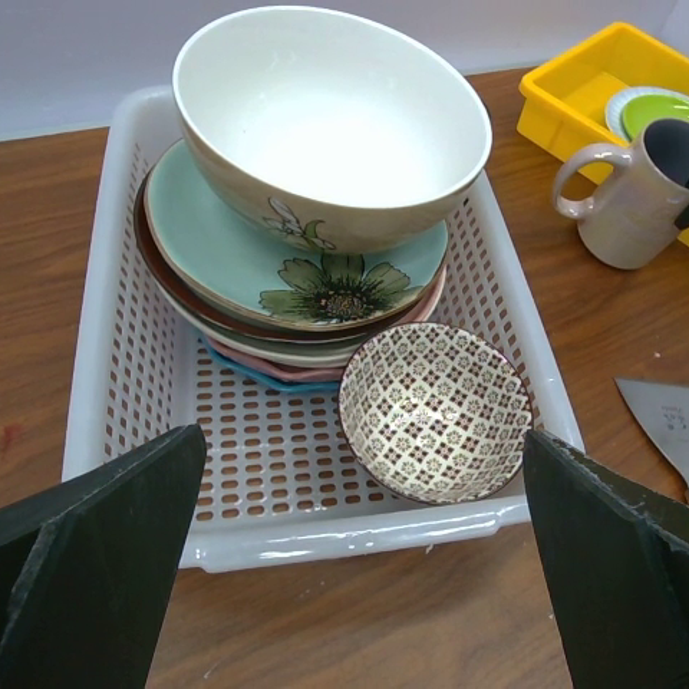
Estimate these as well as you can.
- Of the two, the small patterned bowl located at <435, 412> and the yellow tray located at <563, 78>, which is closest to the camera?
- the small patterned bowl
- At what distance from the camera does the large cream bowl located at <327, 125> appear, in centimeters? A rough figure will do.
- 38 centimetres
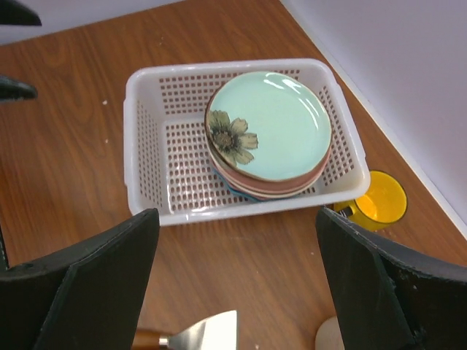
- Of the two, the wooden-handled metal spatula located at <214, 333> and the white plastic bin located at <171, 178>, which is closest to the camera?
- the wooden-handled metal spatula
